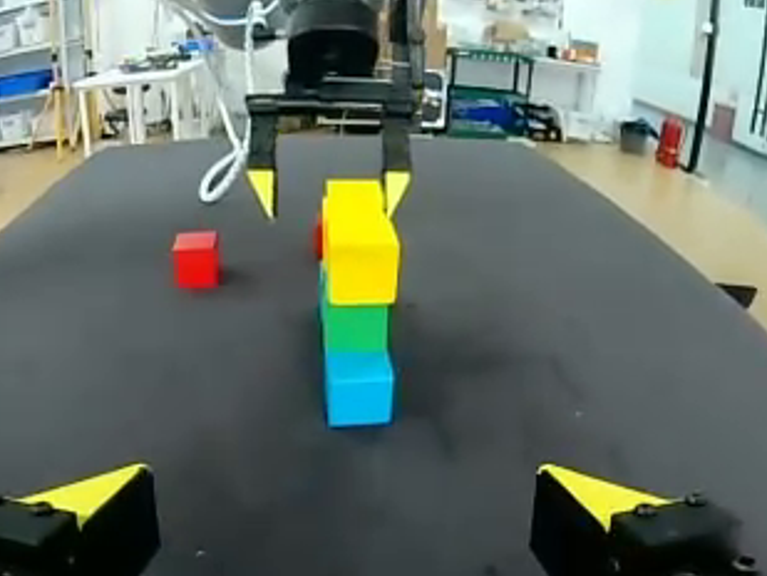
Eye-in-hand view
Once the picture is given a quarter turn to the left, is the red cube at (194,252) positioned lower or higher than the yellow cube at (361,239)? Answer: lower
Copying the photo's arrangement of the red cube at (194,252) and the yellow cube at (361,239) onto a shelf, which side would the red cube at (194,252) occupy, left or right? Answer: left
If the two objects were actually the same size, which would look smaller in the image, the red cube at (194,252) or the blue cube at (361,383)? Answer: the red cube
